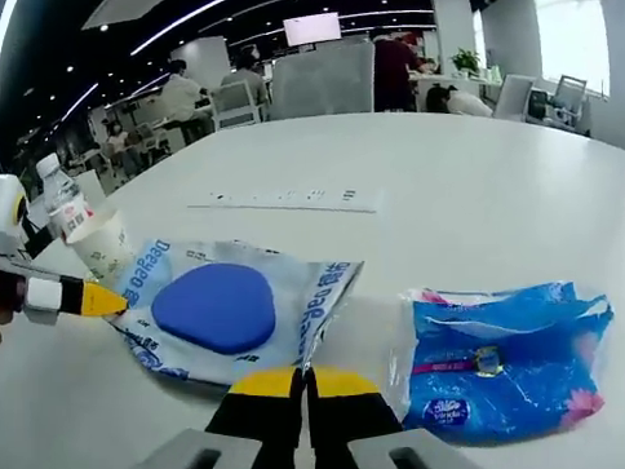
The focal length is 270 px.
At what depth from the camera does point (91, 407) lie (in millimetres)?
138

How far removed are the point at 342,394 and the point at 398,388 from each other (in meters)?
0.067

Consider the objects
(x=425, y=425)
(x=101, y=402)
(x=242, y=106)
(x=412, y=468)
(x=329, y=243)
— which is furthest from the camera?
(x=242, y=106)

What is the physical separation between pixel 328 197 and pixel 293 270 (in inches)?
6.34

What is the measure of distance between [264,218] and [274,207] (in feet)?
0.094

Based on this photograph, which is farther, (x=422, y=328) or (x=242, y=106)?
(x=242, y=106)

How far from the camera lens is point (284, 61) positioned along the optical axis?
102.1 cm

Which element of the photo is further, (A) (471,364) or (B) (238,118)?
(B) (238,118)

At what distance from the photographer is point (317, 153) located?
0.533m

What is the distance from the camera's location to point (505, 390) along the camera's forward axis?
10.0 cm

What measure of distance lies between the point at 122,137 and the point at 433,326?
5316 millimetres

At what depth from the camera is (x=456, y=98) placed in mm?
2044

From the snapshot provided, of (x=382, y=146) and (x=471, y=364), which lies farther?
(x=382, y=146)

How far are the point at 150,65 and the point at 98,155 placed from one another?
219.7cm

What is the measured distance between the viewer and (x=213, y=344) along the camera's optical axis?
174mm

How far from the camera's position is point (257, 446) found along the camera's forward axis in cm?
5.5

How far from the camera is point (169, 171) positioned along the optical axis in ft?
2.209

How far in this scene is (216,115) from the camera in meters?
2.968

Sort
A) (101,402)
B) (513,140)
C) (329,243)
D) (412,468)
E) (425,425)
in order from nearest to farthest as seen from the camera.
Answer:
1. (412,468)
2. (425,425)
3. (101,402)
4. (329,243)
5. (513,140)

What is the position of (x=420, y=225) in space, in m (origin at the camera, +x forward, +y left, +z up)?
(0.276, -0.115, 0.010)

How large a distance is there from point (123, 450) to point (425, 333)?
0.217 meters

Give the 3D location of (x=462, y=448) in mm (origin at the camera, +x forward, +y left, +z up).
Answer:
(97, -84, -114)

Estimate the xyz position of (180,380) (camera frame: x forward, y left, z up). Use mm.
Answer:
(163, 96, -107)
